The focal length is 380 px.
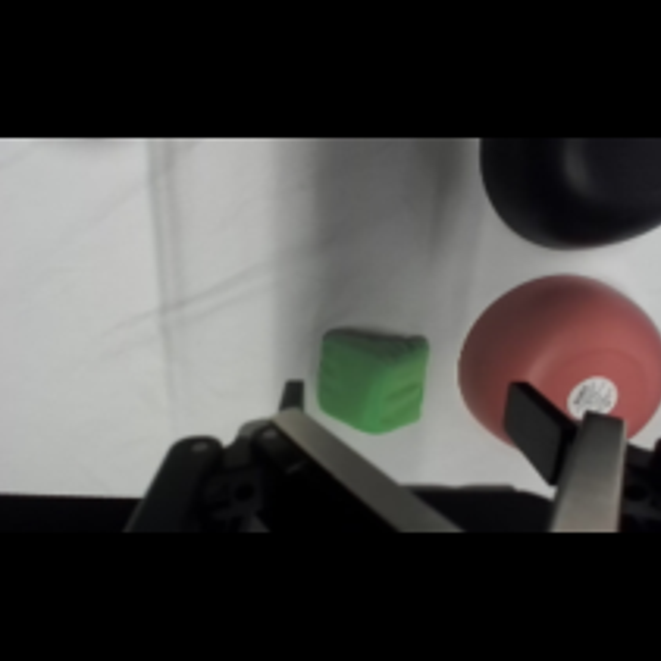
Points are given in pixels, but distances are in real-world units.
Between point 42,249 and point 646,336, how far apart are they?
1.653ft

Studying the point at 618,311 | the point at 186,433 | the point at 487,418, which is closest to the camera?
the point at 618,311

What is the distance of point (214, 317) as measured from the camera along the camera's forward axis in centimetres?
34.5

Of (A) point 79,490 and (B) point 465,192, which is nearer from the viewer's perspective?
(B) point 465,192

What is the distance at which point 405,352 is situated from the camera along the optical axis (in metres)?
0.335

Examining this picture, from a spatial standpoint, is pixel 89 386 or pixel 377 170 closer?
pixel 377 170

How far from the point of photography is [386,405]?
329 mm

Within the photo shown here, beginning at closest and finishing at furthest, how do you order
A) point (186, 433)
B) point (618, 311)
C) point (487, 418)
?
point (618, 311) → point (487, 418) → point (186, 433)

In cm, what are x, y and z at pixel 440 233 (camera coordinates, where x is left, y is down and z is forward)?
(-9.3, -8.3, 32.6)

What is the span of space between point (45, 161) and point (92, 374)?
185 millimetres

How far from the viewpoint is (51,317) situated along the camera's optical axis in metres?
0.341

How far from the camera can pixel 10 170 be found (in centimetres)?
30.5

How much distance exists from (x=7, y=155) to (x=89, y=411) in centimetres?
23.0

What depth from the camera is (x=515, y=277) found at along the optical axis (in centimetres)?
33.8

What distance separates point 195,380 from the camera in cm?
36.3

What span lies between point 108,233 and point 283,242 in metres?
0.147

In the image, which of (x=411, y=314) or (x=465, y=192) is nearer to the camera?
(x=465, y=192)

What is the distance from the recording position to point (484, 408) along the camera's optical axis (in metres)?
0.347

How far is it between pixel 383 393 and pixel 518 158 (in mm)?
206

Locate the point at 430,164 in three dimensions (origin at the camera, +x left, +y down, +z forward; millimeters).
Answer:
(-81, -134, 309)

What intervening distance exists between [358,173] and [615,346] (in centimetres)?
24.4

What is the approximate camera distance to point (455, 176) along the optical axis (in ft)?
1.025

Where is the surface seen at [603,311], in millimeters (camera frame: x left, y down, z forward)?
(-215, -15, 300)
